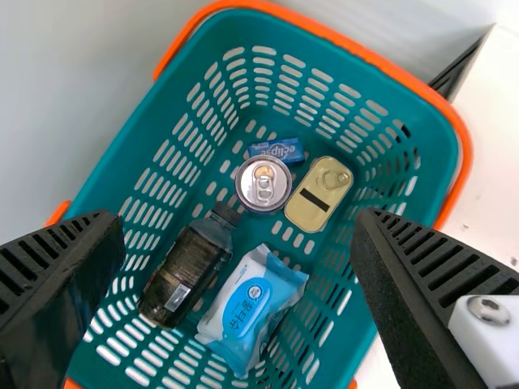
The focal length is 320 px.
- the light-blue pack overall length (inches): 5.3
- the light-blue pack_width (inches): 3.1
- depth order the light-blue pack vs the can at 263,180 - farther: light-blue pack
